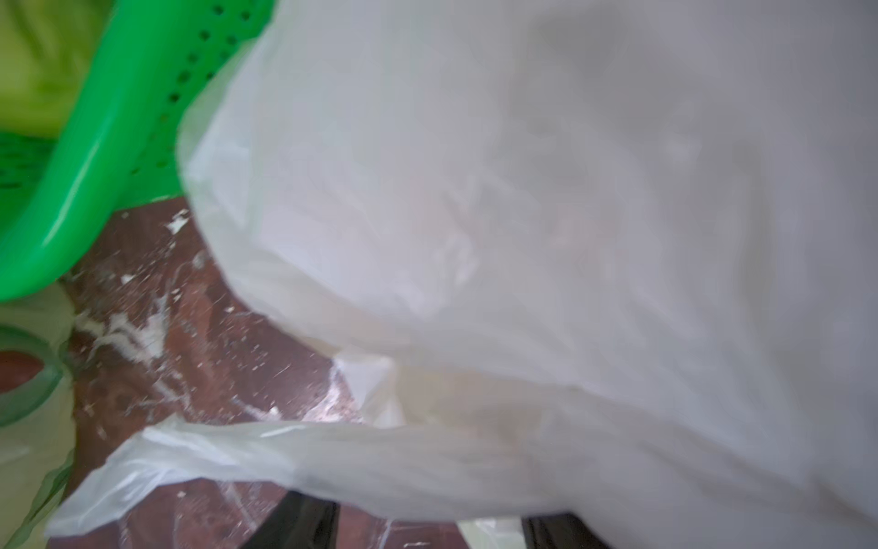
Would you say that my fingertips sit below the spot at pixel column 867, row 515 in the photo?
No.
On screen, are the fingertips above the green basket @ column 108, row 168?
No.
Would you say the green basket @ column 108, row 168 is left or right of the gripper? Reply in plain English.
Left, I think.
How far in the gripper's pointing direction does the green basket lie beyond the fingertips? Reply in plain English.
Roughly 1.9 cm.
